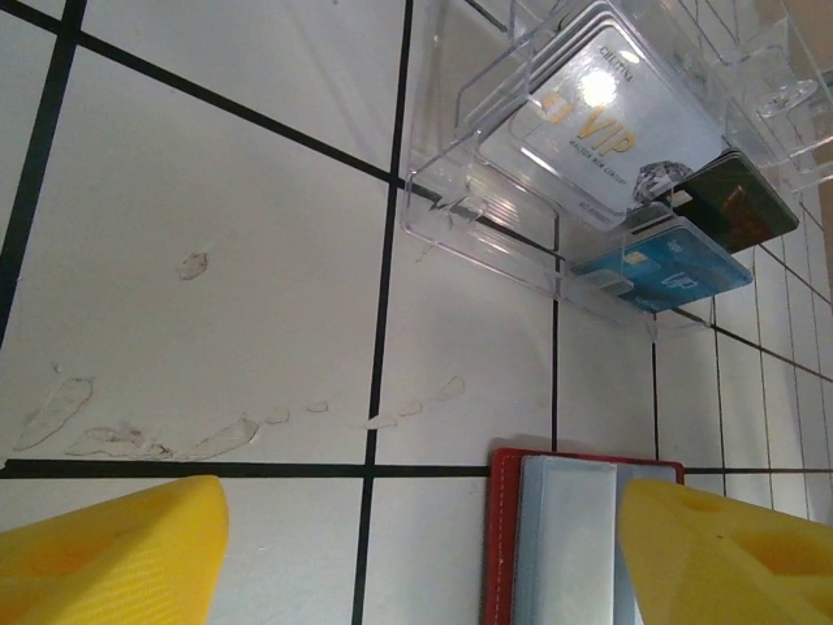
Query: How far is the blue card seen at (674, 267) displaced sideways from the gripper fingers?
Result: 121mm right.
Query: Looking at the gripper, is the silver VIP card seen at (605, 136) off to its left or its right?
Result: Right.
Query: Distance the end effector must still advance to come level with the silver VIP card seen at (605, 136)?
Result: About 120mm.
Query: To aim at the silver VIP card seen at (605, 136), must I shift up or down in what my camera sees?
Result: Up.
